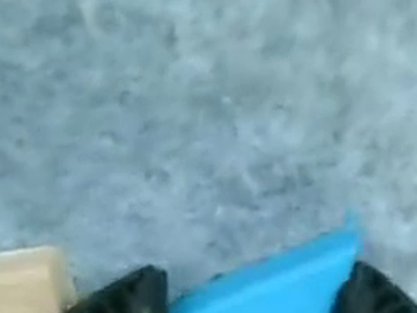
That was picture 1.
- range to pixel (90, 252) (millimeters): 120
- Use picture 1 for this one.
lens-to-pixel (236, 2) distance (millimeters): 106
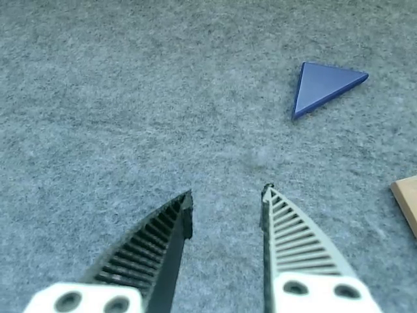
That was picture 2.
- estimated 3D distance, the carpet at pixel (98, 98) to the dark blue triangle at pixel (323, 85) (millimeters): 172
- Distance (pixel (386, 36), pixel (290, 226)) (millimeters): 221
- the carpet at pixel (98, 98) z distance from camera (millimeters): 235
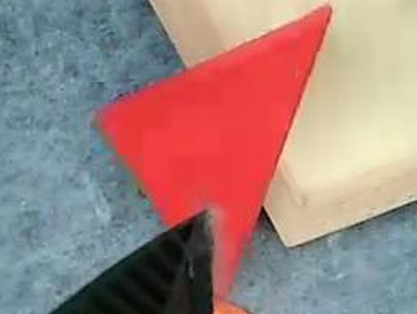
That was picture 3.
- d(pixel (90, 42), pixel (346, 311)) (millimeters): 113
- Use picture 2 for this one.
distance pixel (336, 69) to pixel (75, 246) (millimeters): 218
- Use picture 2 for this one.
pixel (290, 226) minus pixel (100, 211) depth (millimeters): -102
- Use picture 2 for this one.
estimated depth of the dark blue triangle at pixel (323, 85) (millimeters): 212
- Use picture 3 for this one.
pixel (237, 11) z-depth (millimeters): 185
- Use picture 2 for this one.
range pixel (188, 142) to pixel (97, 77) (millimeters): 100
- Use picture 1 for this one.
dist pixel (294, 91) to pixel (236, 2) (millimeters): 17
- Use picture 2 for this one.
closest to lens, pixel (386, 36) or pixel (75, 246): pixel (75, 246)
